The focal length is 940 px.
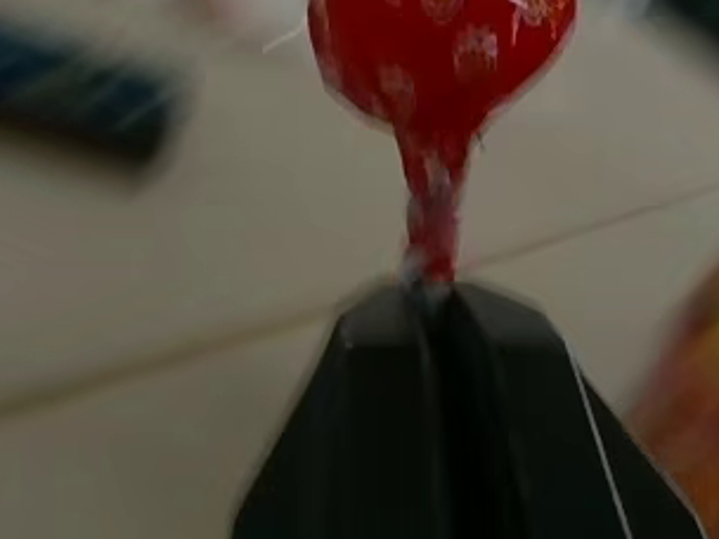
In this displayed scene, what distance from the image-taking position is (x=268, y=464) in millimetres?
70

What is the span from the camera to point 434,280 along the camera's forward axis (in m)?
0.100

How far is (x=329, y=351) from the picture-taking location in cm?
7.9

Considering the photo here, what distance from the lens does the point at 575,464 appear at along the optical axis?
0.065 metres

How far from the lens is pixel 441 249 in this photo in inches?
4.12
